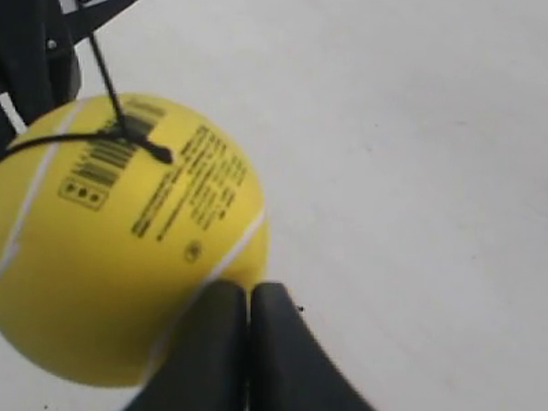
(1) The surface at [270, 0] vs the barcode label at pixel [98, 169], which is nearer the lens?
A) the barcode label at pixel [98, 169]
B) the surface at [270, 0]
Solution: A
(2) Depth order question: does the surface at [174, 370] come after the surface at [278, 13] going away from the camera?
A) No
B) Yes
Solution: A
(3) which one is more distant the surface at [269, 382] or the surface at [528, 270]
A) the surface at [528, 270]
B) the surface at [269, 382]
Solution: A
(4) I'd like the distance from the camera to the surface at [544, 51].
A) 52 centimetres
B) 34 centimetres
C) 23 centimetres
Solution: A
